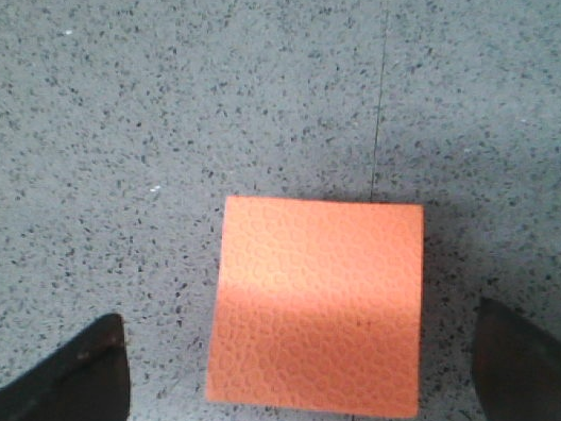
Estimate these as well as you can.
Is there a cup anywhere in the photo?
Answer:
No, there is no cup in the photo.
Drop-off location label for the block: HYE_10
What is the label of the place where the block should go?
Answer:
The block should go to the location labelled HYE_10.
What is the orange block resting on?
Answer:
a grey speckled surface
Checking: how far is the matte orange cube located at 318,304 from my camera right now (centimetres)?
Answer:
15.3
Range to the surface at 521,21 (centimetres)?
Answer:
23.2
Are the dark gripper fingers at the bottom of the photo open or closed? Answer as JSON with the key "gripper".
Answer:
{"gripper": "open"}
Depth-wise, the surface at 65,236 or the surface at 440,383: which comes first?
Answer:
surface at 440,383
